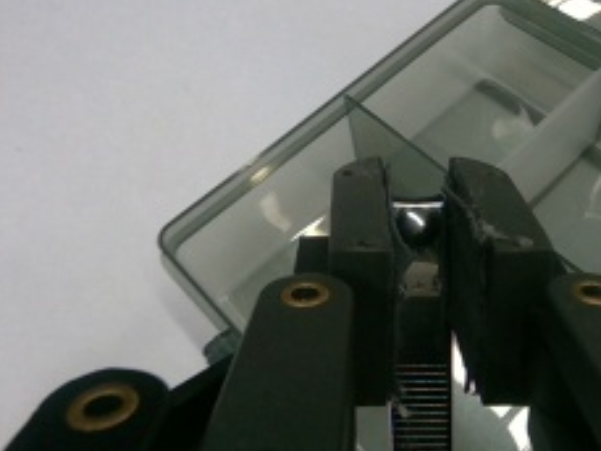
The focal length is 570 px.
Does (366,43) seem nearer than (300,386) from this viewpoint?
No

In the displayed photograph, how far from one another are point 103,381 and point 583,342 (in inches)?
2.16

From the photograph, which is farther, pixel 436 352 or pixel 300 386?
pixel 436 352

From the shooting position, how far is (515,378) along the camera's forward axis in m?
0.08

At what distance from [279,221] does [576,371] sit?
4.63 inches

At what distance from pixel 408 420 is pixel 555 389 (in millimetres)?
31

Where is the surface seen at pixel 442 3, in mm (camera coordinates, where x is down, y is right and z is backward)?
(-88, 56, -219)

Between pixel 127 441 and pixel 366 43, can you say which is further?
pixel 366 43

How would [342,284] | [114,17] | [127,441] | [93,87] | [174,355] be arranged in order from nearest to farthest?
[127,441], [342,284], [174,355], [93,87], [114,17]

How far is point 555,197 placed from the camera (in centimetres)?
17.2

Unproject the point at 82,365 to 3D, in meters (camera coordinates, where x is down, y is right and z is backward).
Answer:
(0.042, -0.064, -0.178)

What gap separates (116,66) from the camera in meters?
0.24

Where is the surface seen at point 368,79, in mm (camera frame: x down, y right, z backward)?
(-41, 20, -159)

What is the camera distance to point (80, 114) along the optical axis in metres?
0.23

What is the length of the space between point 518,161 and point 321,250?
7.1 centimetres

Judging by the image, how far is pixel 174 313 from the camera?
0.18 meters

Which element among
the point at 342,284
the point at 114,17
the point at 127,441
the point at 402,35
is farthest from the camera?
the point at 114,17

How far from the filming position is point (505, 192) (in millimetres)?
93

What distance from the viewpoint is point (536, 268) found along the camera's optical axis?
7.7 centimetres

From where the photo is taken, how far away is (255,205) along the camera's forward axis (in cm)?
16.1

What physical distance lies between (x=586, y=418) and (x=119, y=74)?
224 millimetres

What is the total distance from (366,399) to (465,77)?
140mm

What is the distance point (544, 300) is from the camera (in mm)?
72
